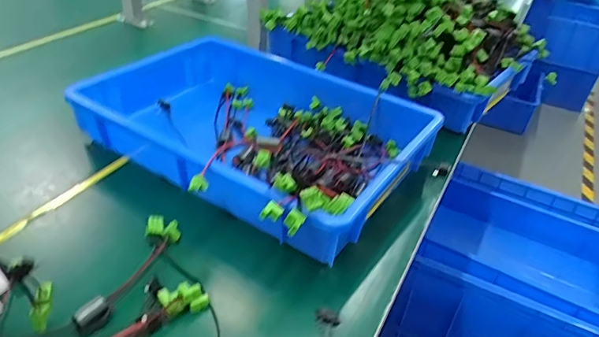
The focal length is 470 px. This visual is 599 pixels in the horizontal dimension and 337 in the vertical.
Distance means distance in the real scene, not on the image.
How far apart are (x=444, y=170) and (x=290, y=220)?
189mm

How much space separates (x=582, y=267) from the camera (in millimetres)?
1048

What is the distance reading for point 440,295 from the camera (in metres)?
0.934

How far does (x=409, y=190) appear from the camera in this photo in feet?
2.011

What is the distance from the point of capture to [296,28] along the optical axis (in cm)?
80.8

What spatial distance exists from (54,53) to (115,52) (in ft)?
0.413

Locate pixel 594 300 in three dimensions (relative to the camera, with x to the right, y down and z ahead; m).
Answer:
(0.605, 0.270, 0.962)

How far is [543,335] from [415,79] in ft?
1.874

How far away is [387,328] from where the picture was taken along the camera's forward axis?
1.006 m

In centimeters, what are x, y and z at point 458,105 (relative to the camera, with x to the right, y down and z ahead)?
(23.3, -9.3, 68.8)

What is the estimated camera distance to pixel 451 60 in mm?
673

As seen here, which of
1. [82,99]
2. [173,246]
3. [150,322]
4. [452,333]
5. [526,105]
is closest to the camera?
[150,322]

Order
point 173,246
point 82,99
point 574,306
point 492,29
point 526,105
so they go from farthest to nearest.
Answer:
point 526,105 → point 574,306 → point 492,29 → point 82,99 → point 173,246

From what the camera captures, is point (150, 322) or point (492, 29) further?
point (492, 29)

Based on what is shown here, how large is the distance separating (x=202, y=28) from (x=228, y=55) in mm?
335

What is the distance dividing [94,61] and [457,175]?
2.954 feet

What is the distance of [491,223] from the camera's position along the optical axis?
3.675ft

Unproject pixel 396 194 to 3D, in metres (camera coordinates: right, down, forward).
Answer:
(0.126, 0.034, 0.606)

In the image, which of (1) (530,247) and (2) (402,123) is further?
(1) (530,247)

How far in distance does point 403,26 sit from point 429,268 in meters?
0.464

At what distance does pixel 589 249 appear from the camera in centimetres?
105.6

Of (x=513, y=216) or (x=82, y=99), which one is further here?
(x=513, y=216)

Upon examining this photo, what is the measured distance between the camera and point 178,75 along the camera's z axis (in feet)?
2.534
